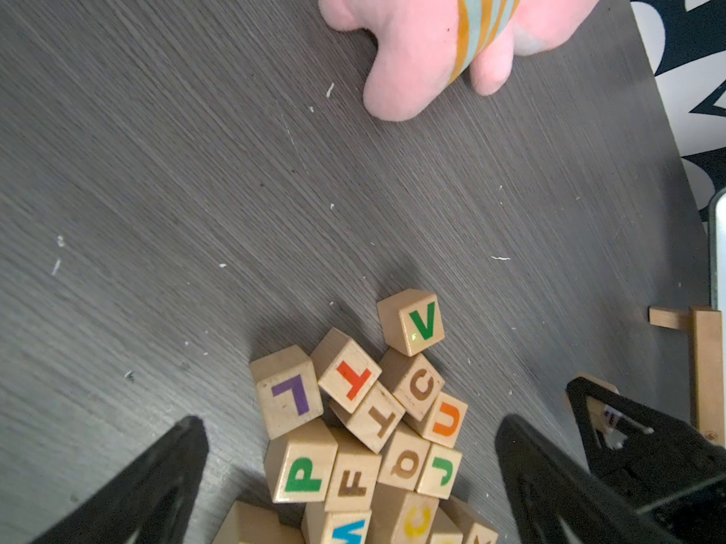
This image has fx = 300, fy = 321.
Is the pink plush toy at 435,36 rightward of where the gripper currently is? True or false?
True

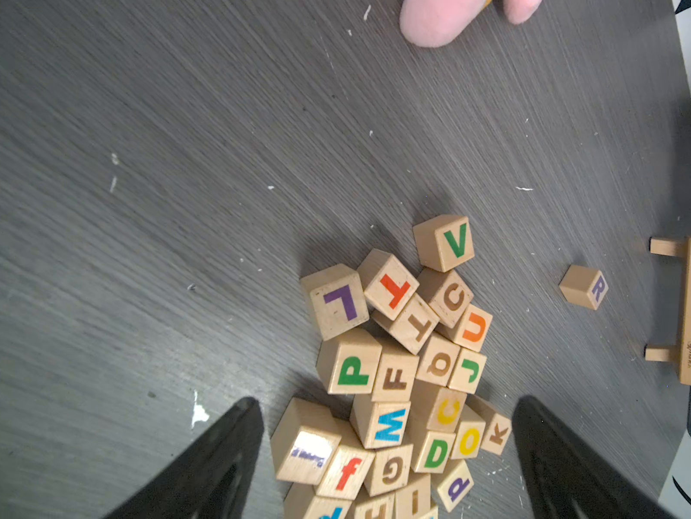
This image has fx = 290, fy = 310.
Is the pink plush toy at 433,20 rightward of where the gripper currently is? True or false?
True

